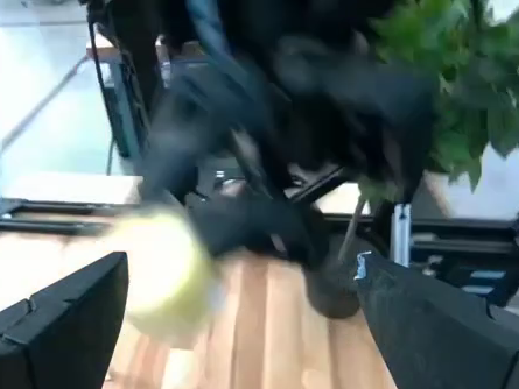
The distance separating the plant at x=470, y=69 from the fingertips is 27.3 centimetres.
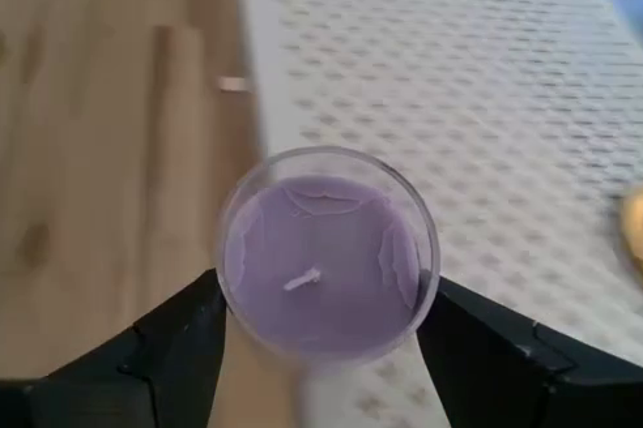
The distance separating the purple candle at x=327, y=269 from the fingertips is 1.1 centimetres.
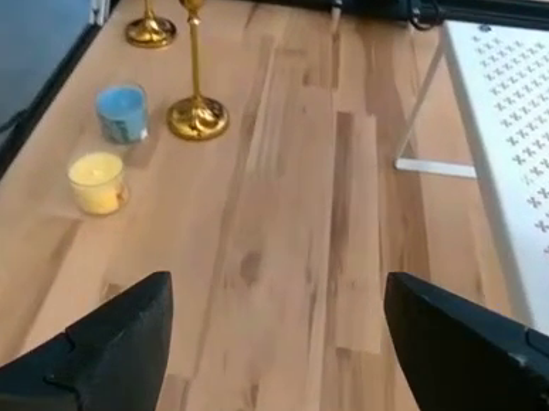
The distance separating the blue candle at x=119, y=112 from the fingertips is 38.9 centimetres.
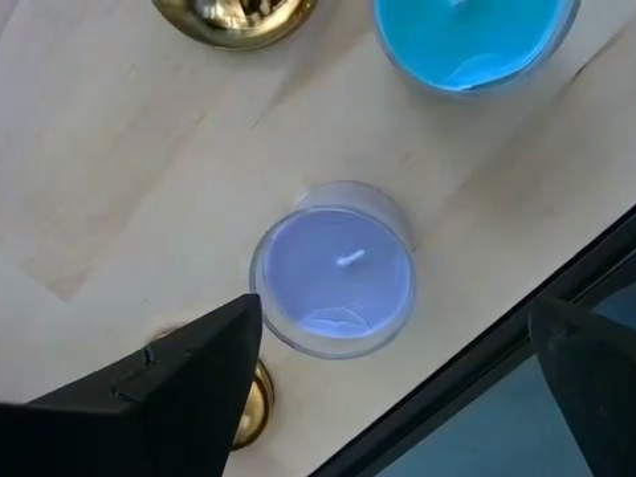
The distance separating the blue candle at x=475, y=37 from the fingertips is 7.6 centimetres.
